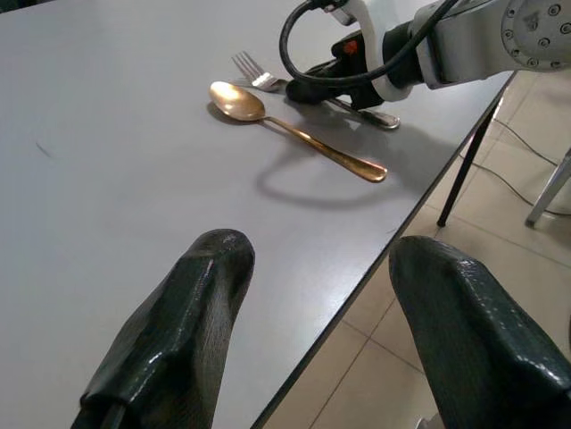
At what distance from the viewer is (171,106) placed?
1.082 ft

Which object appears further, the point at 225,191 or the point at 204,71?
the point at 204,71

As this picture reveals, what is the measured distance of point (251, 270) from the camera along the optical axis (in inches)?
4.12

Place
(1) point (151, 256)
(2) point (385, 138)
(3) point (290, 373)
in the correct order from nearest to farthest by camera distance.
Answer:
(3) point (290, 373), (1) point (151, 256), (2) point (385, 138)

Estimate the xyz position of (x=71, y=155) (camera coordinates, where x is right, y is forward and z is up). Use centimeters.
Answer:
(-16.9, 28.1, 4.6)

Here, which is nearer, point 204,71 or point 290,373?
point 290,373

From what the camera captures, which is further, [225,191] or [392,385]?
[392,385]

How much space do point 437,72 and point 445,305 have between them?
23.0 cm

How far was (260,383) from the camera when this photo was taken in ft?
0.54

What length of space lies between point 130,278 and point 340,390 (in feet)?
2.49

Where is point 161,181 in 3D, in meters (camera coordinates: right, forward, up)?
(-0.091, 0.258, 0.024)

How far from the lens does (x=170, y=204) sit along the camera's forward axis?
24.3 cm

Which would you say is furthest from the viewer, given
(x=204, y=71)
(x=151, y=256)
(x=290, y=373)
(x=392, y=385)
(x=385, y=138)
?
(x=392, y=385)

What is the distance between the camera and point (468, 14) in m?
0.23

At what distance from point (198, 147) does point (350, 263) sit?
154 millimetres

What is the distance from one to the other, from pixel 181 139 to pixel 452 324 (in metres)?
0.27

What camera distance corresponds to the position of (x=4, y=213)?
240 millimetres

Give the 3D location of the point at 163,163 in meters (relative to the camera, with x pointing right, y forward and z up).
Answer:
(-0.094, 0.273, 0.039)

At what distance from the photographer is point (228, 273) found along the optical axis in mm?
83

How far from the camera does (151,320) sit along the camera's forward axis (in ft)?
0.20

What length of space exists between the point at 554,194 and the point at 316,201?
1.15 m

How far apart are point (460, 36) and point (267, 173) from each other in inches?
6.14

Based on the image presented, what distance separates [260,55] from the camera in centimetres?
39.5
